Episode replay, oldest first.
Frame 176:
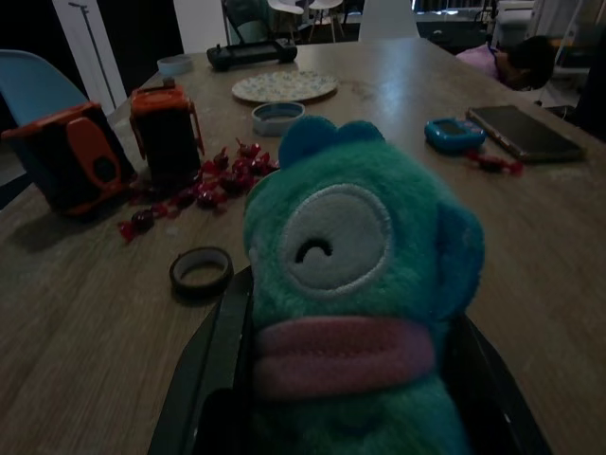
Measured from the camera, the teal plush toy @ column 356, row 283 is 7.3 cm away.
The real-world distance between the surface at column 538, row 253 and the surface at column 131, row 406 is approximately 29.7 cm.
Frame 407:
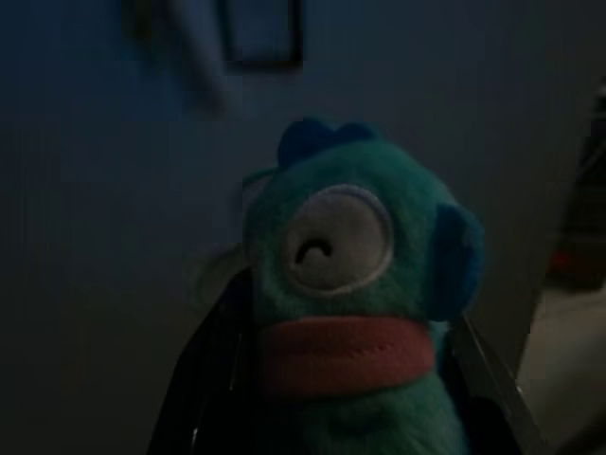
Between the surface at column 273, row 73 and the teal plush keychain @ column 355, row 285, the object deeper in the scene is the surface at column 273, row 73.
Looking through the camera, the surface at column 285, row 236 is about 8.0 cm away.
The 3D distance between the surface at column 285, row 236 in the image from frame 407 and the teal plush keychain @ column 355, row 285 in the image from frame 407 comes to 1.8 cm.
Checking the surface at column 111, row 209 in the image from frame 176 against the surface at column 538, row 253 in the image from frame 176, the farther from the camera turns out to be the surface at column 111, row 209 in the image from frame 176.
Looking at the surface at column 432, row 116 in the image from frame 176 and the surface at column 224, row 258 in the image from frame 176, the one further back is the surface at column 432, row 116 in the image from frame 176.
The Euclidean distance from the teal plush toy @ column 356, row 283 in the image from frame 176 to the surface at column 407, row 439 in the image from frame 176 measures 2.7 cm.
